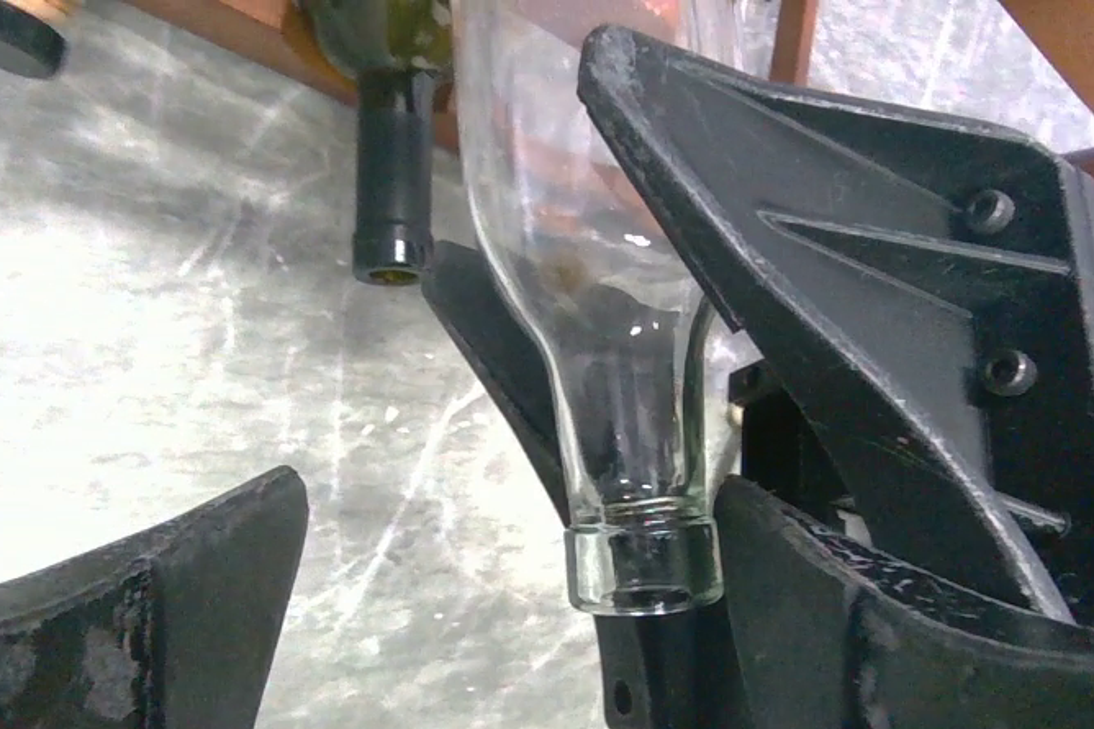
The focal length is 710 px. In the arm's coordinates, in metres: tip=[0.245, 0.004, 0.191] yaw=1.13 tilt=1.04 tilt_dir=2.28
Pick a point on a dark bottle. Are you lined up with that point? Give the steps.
Dark bottle: at (384, 36)
Spot straight below the gripper: (281, 443)
Offset right in the image: about 0.014 m
Offset up in the image: about 0.147 m
Image right, in the arm's axes = (cos(yaw), sin(yaw)) = (cos(1.13), sin(1.13)) = (0.427, 0.904)
Image up, in the arm's axes = (-sin(yaw), cos(yaw)) = (-0.904, 0.427)
Move = offset right * image right + offset up * image up = 0.014 * (0.427, 0.904) + 0.147 * (-0.904, 0.427) = (-0.127, 0.075) m
Goal = tip + move = (0.245, 0.004) + (-0.127, 0.075) = (0.118, 0.079) m
Distance to move = sqrt((-0.127)^2 + 0.075^2) = 0.147 m
Lined up (within 0.02 m)? 0.147 >= 0.02, so no
